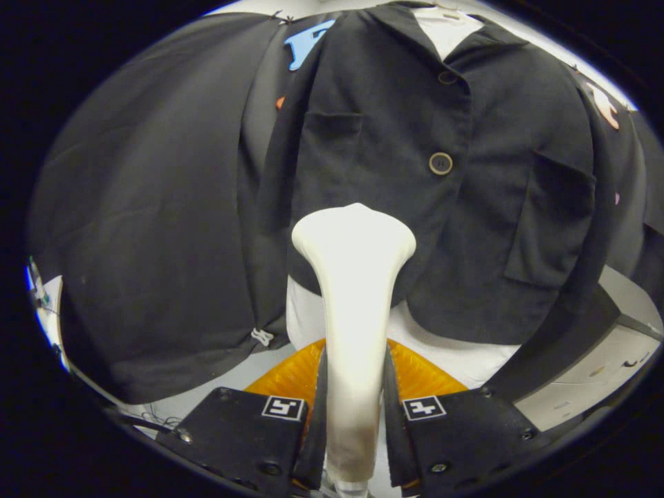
Prompt: So how far away from us is the white garment steamer near (353,290) in this picture?
Response: about 5.3 inches

Prompt: So how far is the point at (216,198) from the round button near (440,163)?
Response: about 31.1 inches

Prompt: Any idea how far the white garment steamer near (353,290) is from the point at (455,164)?
Response: about 6.8 inches

Prompt: Let me know the depth of the black jacket near (464,207).
Response: about 7.8 inches

Prompt: The round button near (440,163) vs the point at (314,189), which is nearer the lens?
Response: the round button near (440,163)

Prompt: does the point at (216,198) exceed 70 inches in distance from the camera
Response: no

Prompt: Give me the depth of the point at (455,164).
Response: about 7.2 inches

